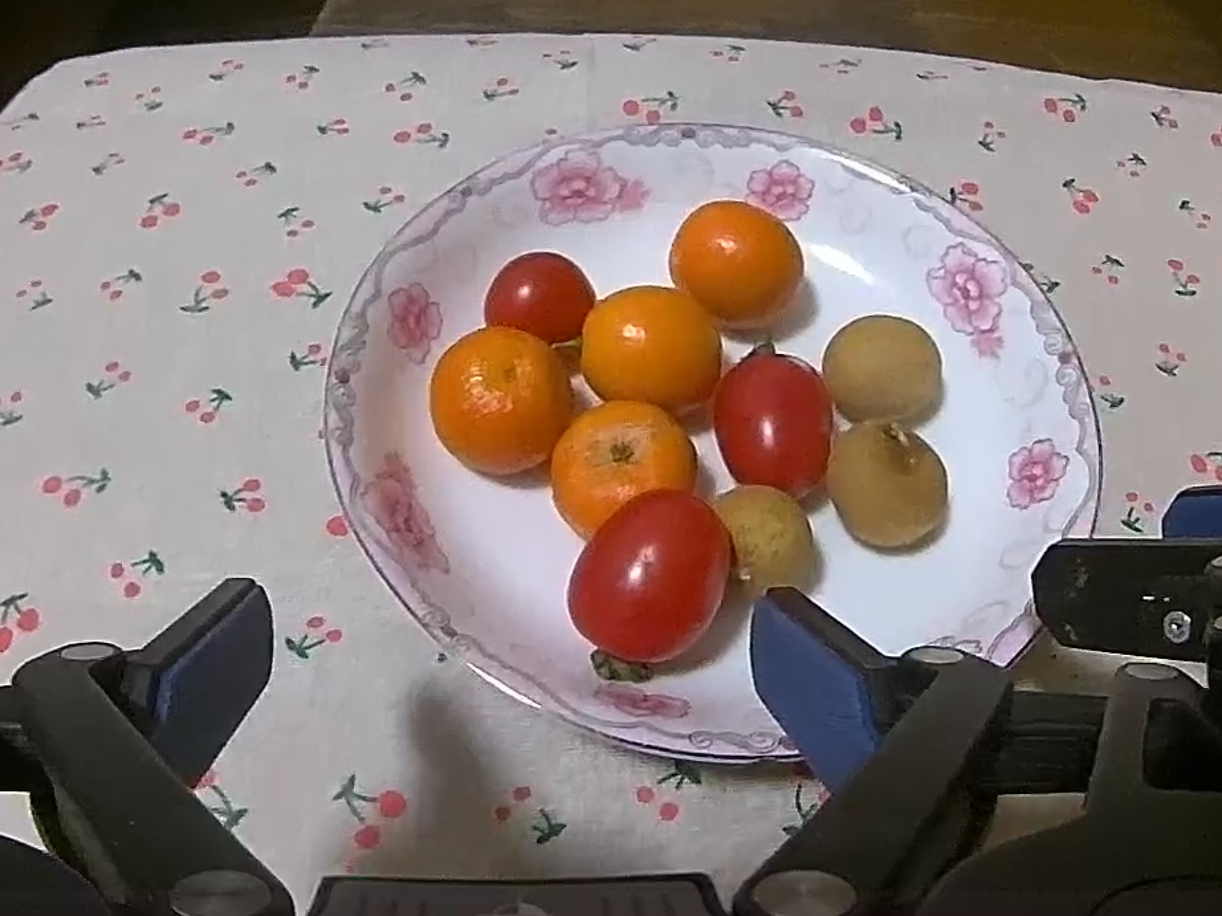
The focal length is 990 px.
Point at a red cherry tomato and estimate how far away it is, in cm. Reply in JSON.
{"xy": [546, 297], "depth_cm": 24.6}
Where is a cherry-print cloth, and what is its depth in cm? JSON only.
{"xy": [68, 416], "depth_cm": 26.3}
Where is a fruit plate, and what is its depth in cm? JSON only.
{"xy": [472, 554], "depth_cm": 21.9}
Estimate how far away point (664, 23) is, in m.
0.40
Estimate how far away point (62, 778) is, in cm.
7.5
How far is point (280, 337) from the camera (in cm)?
28.3
